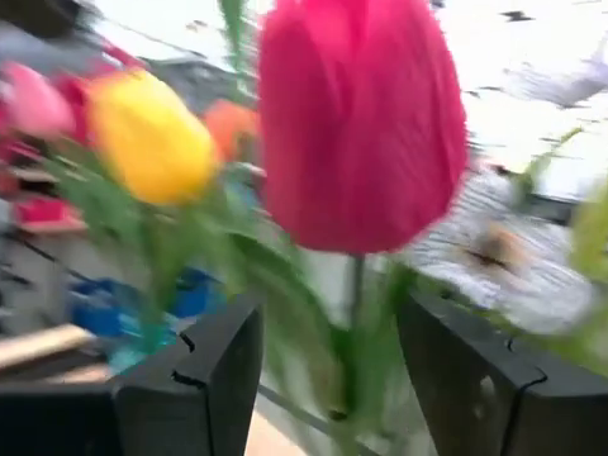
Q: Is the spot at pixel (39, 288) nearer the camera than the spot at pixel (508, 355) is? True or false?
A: False
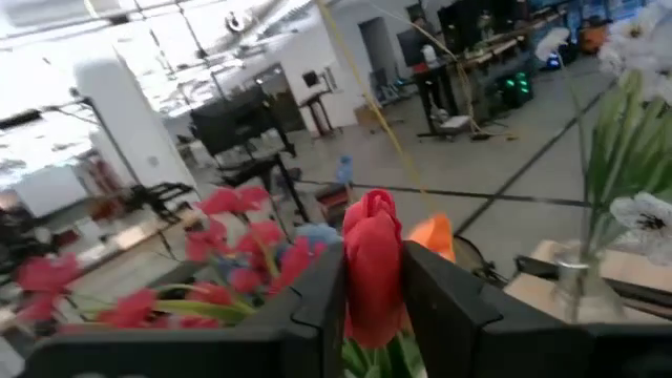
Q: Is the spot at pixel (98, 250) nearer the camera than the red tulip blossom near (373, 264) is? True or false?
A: False
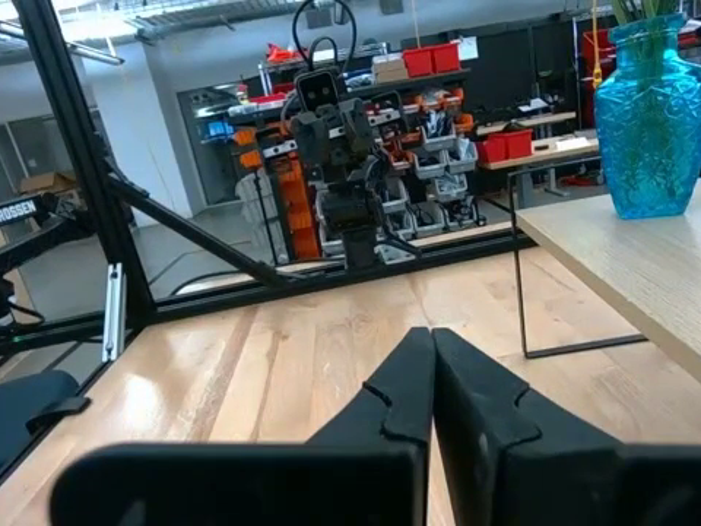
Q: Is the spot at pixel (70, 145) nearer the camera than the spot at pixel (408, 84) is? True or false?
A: True
